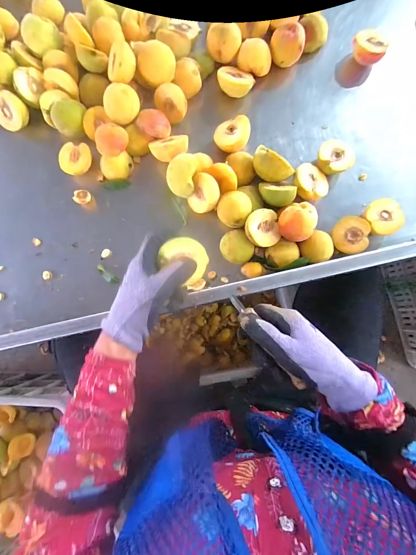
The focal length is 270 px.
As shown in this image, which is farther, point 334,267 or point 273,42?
point 273,42

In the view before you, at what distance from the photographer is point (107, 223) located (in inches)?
18.44

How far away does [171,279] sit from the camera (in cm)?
31.3

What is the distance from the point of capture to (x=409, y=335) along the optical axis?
29.96 inches

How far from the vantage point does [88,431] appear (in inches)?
10.81

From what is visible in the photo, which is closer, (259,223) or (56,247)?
(259,223)

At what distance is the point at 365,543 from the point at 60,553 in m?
0.239

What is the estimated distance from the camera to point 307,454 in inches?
9.16

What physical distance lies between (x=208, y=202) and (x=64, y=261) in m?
0.268

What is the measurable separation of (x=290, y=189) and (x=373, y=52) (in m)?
0.302

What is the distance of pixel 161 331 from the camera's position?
642 mm

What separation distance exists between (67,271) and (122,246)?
0.103 m

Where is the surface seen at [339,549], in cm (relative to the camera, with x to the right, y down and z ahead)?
(8.5, 17.5, 17.2)

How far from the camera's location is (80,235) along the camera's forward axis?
0.466m

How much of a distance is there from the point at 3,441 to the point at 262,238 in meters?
0.728

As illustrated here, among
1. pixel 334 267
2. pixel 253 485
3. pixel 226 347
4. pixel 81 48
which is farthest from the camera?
pixel 226 347

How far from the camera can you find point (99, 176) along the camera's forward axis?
0.473 m

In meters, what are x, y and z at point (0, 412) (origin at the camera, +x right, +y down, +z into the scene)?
(-0.468, 0.304, 0.600)

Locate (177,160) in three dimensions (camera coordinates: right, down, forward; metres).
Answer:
(-0.047, -0.181, 0.413)

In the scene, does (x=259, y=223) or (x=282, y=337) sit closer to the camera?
(x=282, y=337)

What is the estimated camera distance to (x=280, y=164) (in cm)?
40.4

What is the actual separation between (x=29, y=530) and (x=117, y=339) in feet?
0.595

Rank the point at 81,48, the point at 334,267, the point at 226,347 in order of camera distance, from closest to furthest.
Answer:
1. the point at 334,267
2. the point at 81,48
3. the point at 226,347
